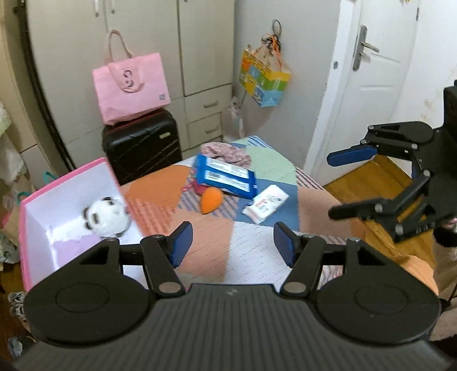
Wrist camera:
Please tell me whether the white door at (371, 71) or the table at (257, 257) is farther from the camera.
the white door
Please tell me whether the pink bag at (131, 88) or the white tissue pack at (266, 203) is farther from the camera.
the pink bag
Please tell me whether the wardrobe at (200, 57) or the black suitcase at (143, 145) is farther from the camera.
the wardrobe
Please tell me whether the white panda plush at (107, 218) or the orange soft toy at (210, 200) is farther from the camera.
the orange soft toy
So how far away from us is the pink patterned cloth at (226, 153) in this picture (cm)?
46.6 cm
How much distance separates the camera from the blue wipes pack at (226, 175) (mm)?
415 mm
